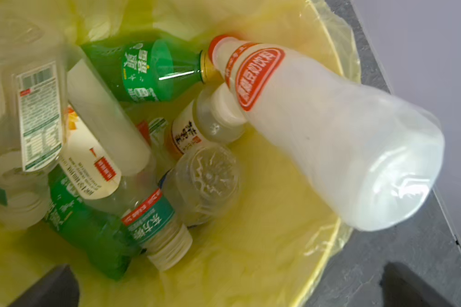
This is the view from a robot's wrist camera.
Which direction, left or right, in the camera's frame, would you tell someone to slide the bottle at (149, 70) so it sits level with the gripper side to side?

Right

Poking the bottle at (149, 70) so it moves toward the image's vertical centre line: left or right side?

Left

